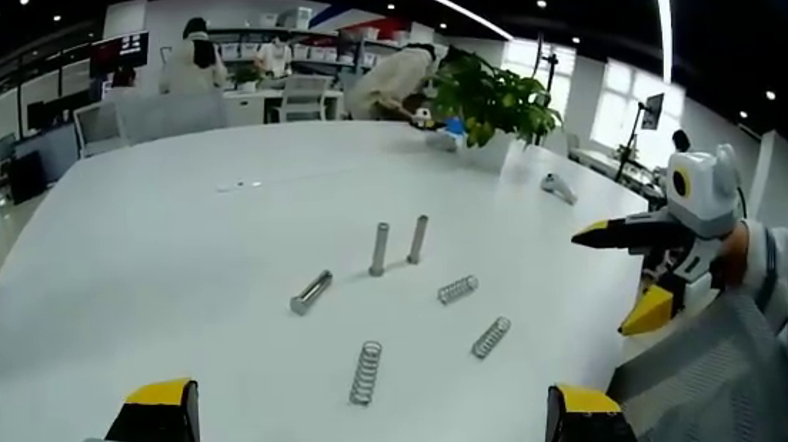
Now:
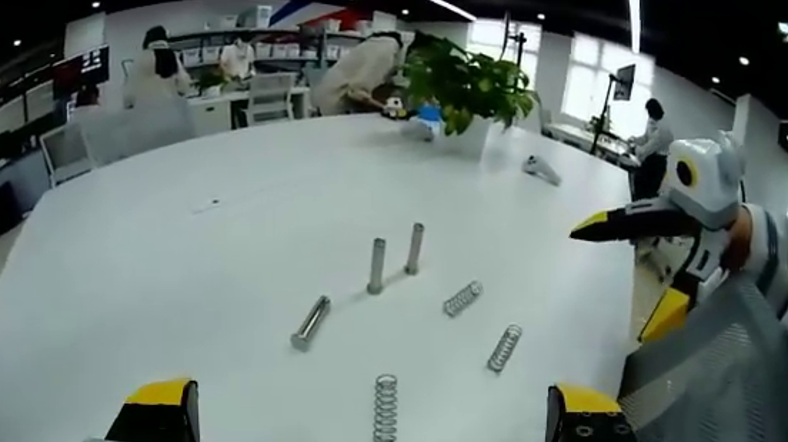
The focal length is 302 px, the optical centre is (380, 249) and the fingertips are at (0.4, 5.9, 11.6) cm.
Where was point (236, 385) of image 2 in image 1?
[234, 345]
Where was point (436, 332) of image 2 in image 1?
[428, 316]
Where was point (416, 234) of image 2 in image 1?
[420, 225]
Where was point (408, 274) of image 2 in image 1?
[410, 263]
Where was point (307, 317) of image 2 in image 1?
[309, 285]
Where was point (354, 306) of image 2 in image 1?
[354, 284]
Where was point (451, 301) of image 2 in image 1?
[446, 290]
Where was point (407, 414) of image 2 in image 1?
[388, 382]
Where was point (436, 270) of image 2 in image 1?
[437, 262]
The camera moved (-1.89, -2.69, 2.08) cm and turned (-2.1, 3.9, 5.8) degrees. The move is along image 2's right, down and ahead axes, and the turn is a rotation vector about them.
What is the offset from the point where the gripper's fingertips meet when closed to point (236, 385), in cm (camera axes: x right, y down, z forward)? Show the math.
In image 1: (234, 345)
Lens distortion: too large to triangulate
Estimated depth ≈ 19.6 cm
Right of the camera ≈ -11.1 cm
Down from the camera ≈ 10.5 cm
From the fingertips = (right, down, depth) - fingertips = (-11.1, 10.5, 19.6) - (0.4, 5.9, 11.6) = (-11.5, 4.6, 8.0) cm
Between the fingers? no
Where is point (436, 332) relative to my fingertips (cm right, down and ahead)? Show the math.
In image 1: (428, 316)
Lens distortion: too large to triangulate
Estimated depth ≈ 26.5 cm
Right of the camera ≈ 5.1 cm
Down from the camera ≈ 7.7 cm
From the fingertips = (right, down, depth) - fingertips = (5.1, 7.7, 26.5) - (0.4, 5.9, 11.6) = (4.7, 1.8, 14.9) cm
Between the fingers? no
